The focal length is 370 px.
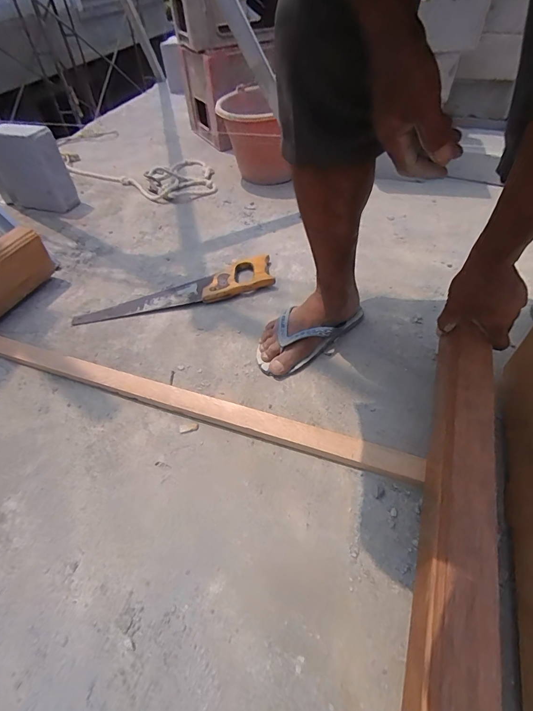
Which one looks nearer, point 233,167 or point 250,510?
point 250,510

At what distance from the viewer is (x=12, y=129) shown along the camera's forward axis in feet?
3.036

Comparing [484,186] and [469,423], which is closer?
[469,423]

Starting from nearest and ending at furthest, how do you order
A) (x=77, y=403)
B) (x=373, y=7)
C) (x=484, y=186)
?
(x=373, y=7)
(x=77, y=403)
(x=484, y=186)

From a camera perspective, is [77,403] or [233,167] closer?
[77,403]

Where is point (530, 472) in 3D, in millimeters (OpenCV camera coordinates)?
(293, 130, 411)

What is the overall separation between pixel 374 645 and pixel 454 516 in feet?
0.537

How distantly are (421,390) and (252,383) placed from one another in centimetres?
26.7

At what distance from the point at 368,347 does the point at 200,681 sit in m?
0.505

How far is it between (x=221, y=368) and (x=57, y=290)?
0.446 metres

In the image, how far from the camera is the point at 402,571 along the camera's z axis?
41.4 cm

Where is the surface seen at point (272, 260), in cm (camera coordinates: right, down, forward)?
(1.4, -21.3, 82.9)

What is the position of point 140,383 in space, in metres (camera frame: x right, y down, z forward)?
(-0.203, 0.044, 0.592)

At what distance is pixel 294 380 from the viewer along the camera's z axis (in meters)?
0.603

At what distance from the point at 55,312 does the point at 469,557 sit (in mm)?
783

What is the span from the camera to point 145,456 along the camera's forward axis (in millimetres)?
529

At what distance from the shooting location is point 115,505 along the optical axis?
0.485 metres

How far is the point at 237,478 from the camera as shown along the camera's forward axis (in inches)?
19.64

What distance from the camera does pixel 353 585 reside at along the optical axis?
1.345 ft

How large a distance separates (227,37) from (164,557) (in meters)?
1.416

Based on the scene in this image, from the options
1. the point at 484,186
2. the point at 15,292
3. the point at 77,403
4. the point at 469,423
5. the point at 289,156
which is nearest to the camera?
the point at 469,423

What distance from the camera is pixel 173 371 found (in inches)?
24.80

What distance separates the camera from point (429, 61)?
0.315 m
